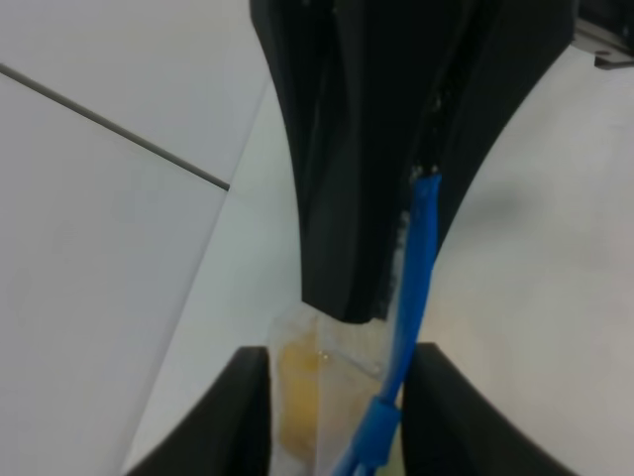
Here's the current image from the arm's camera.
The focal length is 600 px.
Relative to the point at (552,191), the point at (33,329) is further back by 19 cm.
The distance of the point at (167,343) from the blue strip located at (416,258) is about 47 cm.
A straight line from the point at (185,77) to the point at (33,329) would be 27 cm long.
